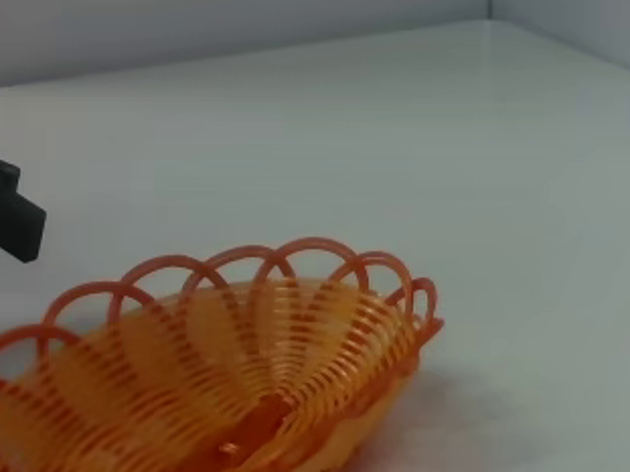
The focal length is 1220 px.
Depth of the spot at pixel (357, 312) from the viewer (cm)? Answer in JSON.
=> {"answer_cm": 39.4}
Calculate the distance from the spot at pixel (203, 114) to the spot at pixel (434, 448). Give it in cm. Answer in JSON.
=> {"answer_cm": 40.4}
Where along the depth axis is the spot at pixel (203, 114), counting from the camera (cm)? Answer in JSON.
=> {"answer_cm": 75.6}
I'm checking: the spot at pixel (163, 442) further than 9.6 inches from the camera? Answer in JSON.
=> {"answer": true}
